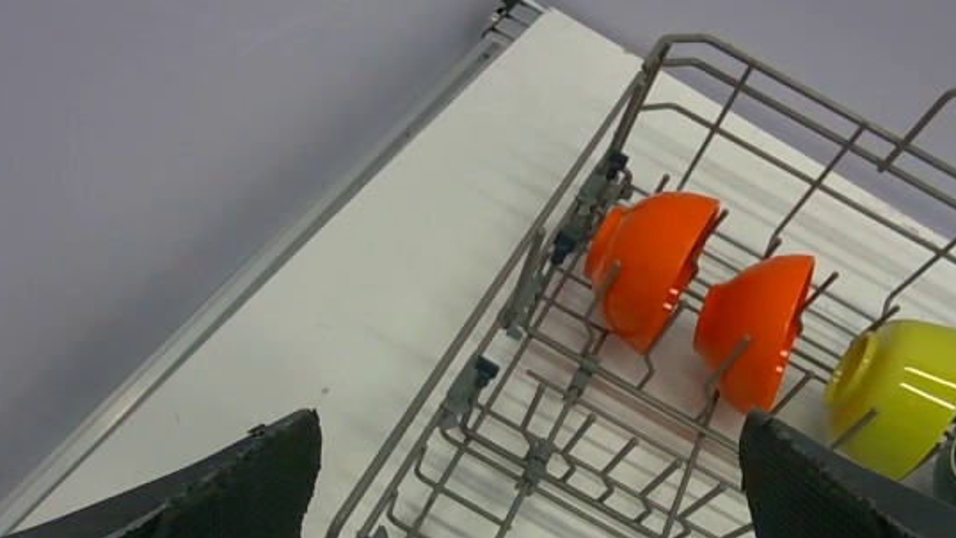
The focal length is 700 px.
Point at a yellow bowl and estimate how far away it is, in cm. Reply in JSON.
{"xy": [910, 368], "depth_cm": 41.1}
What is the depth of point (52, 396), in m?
0.411
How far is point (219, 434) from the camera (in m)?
0.418
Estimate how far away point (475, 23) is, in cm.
68.9
